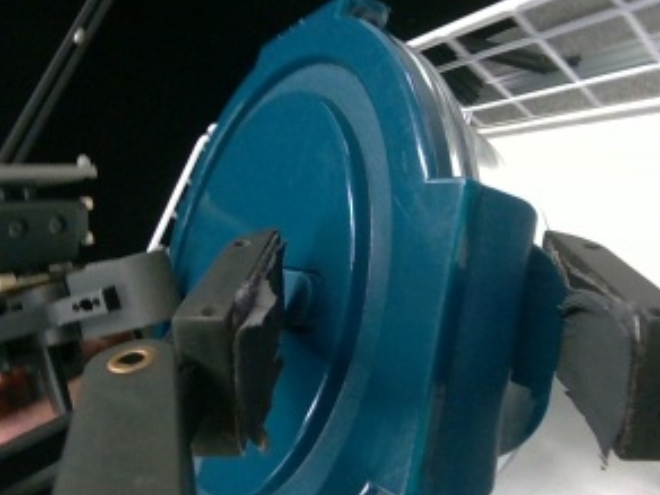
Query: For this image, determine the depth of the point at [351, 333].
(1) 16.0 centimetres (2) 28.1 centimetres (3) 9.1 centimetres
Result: 3
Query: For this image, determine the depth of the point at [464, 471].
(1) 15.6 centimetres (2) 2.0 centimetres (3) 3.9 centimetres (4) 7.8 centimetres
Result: 4
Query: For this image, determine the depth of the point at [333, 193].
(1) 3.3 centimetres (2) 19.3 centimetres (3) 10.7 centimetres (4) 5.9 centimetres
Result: 3
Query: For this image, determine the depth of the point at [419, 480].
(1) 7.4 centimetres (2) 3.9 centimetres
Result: 1
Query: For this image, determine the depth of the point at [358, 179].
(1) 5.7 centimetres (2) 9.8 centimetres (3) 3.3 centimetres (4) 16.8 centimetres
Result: 2
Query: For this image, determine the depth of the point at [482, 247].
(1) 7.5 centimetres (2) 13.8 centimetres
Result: 1
